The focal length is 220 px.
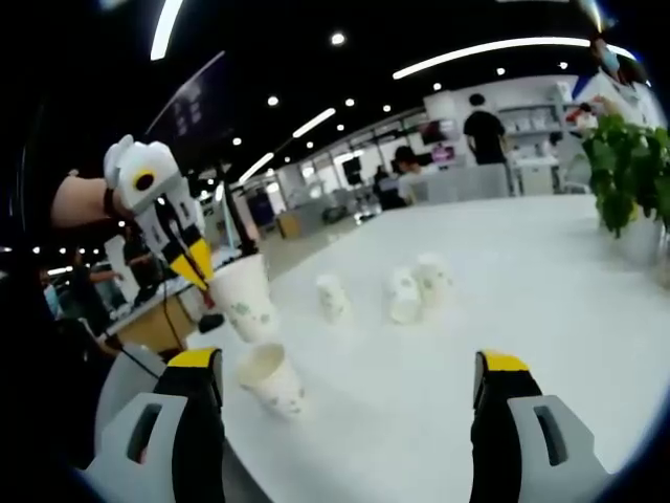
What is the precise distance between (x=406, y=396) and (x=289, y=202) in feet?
17.317

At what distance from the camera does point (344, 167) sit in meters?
4.809

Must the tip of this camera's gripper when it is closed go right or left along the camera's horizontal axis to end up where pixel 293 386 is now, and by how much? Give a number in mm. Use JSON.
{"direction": "left", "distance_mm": 73}

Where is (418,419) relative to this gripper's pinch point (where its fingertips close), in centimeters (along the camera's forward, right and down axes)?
(5.4, 6.6, 12.2)

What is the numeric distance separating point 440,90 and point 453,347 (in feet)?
17.820

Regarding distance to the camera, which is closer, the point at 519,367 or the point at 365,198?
the point at 519,367

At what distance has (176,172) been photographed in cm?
17.8

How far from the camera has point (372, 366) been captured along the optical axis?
0.285 meters

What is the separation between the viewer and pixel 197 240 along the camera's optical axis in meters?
0.196

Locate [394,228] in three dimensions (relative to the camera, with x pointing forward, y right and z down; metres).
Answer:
(0.917, 0.202, -0.110)

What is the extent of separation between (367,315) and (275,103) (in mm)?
3600

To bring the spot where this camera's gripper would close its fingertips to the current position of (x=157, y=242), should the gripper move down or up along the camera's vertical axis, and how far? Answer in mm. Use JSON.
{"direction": "up", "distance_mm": 69}

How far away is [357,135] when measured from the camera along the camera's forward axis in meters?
4.928

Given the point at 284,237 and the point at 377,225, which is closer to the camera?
the point at 377,225

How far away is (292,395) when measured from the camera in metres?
0.219

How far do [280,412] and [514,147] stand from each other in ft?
16.763

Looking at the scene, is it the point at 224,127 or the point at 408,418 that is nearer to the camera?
the point at 408,418

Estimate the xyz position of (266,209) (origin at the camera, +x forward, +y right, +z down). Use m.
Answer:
(5.046, -1.931, -1.113)

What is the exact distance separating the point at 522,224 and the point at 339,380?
2.174 ft

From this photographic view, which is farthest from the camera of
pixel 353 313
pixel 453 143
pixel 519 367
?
pixel 453 143

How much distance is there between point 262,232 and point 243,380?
5.352m

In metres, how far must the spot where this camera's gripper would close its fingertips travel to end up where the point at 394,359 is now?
0.189

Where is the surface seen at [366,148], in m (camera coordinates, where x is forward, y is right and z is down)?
(4.980, 0.504, -2.615)

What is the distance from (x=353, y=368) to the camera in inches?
11.50

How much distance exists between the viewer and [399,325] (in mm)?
351

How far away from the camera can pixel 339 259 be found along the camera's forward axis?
76.7 cm

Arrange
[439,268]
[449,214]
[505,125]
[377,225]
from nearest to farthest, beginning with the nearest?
1. [439,268]
2. [449,214]
3. [377,225]
4. [505,125]
